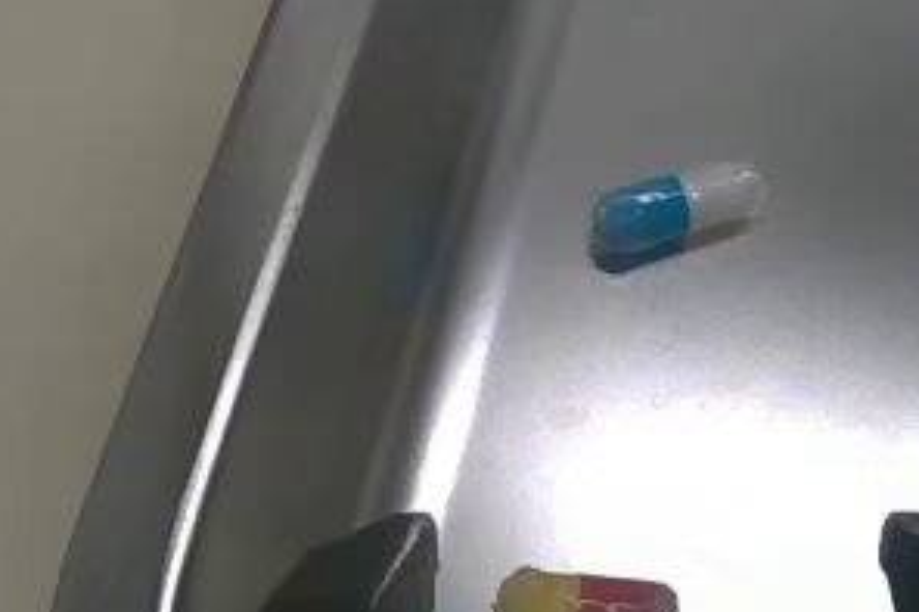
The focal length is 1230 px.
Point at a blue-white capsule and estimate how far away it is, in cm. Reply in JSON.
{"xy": [656, 215], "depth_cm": 14.8}
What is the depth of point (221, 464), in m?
0.118
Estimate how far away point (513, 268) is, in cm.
15.7
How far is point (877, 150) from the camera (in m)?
0.164
